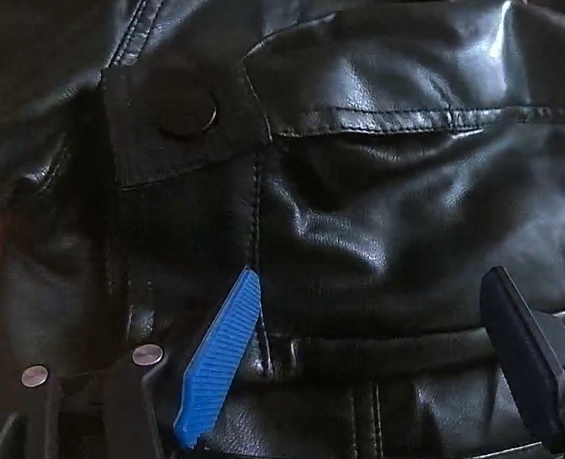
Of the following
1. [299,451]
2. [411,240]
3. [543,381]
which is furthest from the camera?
[411,240]

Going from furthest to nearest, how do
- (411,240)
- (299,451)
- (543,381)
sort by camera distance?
(411,240) → (299,451) → (543,381)

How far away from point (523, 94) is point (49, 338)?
19.3cm

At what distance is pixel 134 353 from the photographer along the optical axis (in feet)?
0.263

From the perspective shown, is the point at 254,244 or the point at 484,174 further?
the point at 484,174

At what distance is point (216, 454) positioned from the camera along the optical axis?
0.099 metres

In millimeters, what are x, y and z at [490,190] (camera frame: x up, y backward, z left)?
(13, -135, -74)

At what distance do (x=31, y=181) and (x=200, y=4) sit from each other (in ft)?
0.307

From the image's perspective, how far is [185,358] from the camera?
0.263 feet

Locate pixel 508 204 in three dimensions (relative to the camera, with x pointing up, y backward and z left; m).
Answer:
(0.008, -0.134, -0.081)

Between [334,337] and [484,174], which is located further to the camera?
[484,174]

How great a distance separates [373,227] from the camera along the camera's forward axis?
0.122 m

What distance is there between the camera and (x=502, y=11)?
0.457ft

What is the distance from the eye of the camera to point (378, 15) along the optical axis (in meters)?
0.128

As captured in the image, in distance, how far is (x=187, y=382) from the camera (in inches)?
2.96

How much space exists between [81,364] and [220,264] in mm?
50

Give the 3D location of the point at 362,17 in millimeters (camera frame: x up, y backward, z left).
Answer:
(73, -128, -26)

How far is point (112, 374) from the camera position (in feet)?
0.243

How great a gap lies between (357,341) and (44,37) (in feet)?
0.479

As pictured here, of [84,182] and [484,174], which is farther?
[484,174]

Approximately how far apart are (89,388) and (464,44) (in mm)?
159

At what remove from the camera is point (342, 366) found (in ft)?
0.373

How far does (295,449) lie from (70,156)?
10.3 centimetres
